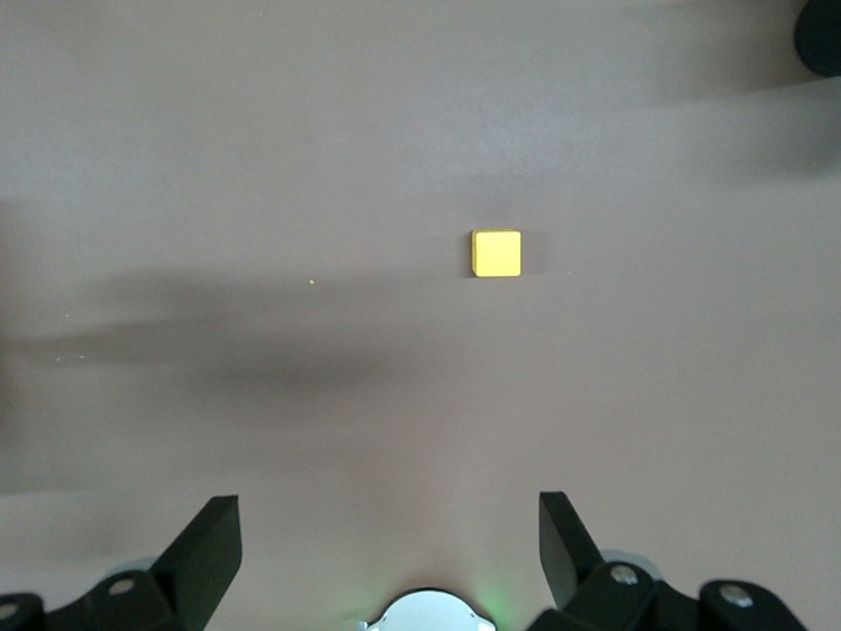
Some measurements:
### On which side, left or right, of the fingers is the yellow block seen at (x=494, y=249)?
For the yellow block seen at (x=494, y=249), it's right.

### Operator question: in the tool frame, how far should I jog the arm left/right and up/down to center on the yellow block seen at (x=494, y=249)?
Go 9.3 cm to the right and 8.8 cm up.

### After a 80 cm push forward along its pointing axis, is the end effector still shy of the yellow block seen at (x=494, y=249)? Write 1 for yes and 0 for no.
0

